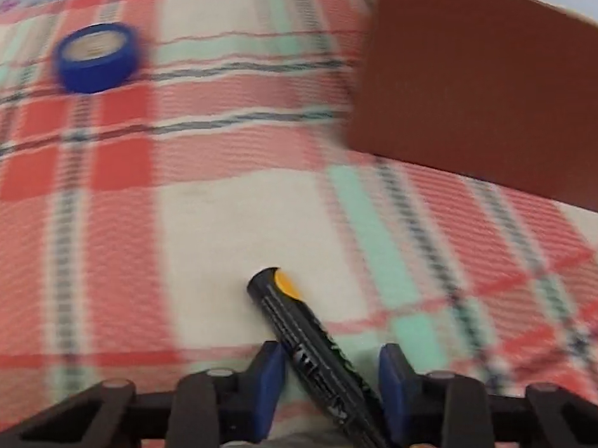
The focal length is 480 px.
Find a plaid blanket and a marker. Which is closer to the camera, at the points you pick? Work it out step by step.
Plaid blanket: pixel (31, 244), depth: about 16.6 cm
Marker: pixel (330, 378), depth: about 13.7 cm
Compare the depths: 13.7 < 16.6
Closer: marker
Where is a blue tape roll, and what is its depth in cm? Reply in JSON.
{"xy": [97, 57], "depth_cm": 22.7}
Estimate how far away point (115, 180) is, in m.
0.194
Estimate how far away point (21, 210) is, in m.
0.176
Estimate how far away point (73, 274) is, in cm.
16.1
